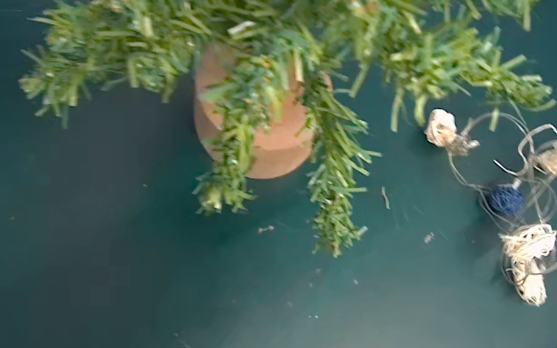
which one is more distant pixel x=116, y=286 or pixel x=257, y=99
A: pixel x=257, y=99
B: pixel x=116, y=286
Answer: B: pixel x=116, y=286
which one is more distant pixel x=162, y=153 or pixel x=338, y=146
A: pixel x=338, y=146
B: pixel x=162, y=153
Answer: B: pixel x=162, y=153
which one is more distant pixel x=556, y=175 or pixel x=81, y=145
A: pixel x=556, y=175
B: pixel x=81, y=145
Answer: A: pixel x=556, y=175
What depth would a depth sensor at the camera report for pixel x=18, y=224?
A: 3.9 inches
B: 2.3 inches
C: 12.1 inches
D: 6.9 inches
Answer: C: 12.1 inches
Based on this photo, what's the distance between pixel x=257, y=99 and pixel x=18, y=224?
A: 9.3 inches
B: 20.1 inches
Answer: A: 9.3 inches
